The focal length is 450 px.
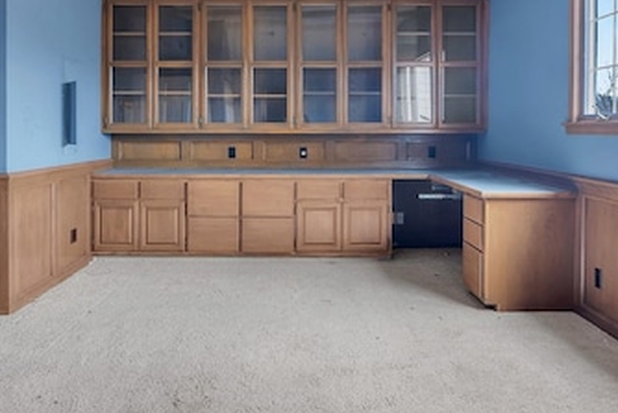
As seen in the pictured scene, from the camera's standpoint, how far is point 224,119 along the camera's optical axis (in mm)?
4470

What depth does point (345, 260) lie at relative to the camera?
13.8 feet

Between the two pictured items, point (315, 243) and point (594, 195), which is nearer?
point (594, 195)

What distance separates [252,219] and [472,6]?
3.01 metres

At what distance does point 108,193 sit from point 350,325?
2.55 m

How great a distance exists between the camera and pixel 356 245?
4.25 meters

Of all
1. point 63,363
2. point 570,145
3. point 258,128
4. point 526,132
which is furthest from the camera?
point 258,128

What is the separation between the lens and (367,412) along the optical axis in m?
2.05

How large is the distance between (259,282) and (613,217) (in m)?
2.40

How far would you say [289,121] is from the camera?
4.44 metres

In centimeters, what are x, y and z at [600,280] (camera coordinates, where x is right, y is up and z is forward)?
(175, -41, 285)

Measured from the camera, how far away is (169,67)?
4.33 meters

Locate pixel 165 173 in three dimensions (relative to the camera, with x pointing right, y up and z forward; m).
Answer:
(-1.35, 0.34, 4.20)

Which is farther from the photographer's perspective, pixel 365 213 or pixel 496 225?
pixel 365 213

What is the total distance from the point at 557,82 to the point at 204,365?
2.92 m

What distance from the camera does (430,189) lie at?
4550mm

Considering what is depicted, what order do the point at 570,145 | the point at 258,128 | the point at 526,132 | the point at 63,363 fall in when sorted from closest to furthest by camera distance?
the point at 63,363, the point at 570,145, the point at 526,132, the point at 258,128

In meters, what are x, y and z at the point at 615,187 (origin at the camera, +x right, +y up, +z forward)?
(1.72, 0.13, 2.58)

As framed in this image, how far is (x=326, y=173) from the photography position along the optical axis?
4234mm

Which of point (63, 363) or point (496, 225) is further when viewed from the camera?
point (496, 225)

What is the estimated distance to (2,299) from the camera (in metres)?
2.98

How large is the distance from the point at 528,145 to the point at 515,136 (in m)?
0.24

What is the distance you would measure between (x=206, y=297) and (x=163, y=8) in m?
2.85
